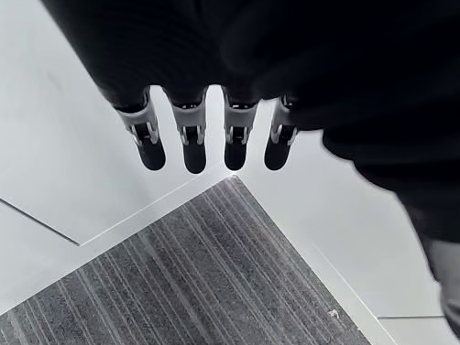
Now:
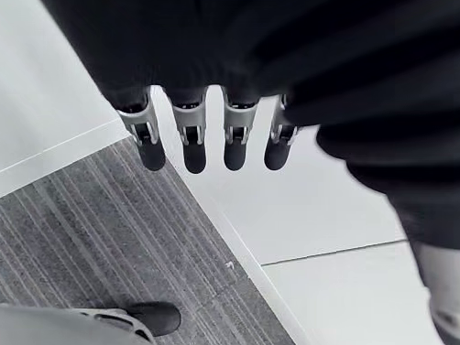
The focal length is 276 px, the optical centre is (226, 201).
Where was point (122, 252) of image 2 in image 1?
[216, 297]
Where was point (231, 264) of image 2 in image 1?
[335, 312]
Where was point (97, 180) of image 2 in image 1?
[191, 227]
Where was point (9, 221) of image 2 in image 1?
[118, 269]
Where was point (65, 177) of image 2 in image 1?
[163, 225]
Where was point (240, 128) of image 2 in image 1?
on the gripper
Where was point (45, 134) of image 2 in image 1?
[150, 189]
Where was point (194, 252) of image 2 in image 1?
[291, 298]
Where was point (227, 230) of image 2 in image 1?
[328, 274]
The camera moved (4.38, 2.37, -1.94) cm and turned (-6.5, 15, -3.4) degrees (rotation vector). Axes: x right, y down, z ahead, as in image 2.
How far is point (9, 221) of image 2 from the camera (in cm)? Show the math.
Same point in image 1: (118, 269)
Lens distortion: small
Corrected for the turn = (118, 269) rotated by (6.5, -15, 3.4) degrees = (23, 235)
Disparity in x = 23 − 9 = 14 px
Pixels from centre = 23 − 226 = -203 px
Depth = (focal length × move right − pixels from centre × move ahead) / disparity = (276 × 4.38 − (-203) × (-1.94)) / 14 = (1208.88 − 393.82) / 14 = 815.06 / 14 = 58.2 cm
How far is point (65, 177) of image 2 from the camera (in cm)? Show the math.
Same point in image 1: (163, 225)
Lens distortion: small
Corrected for the turn = (163, 225) rotated by (6.5, -15, 3.4) degrees = (80, 188)
Disparity in x = 80 − 65 = 15 px
Pixels from centre = 80 − 226 = -146 px
Depth = (focal length × move right − pixels from centre × move ahead) / disparity = (276 × 4.38 − (-146) × (-1.94)) / 15 = (1208.88 − 283.24) / 15 = 925.64 / 15 = 61.7 cm
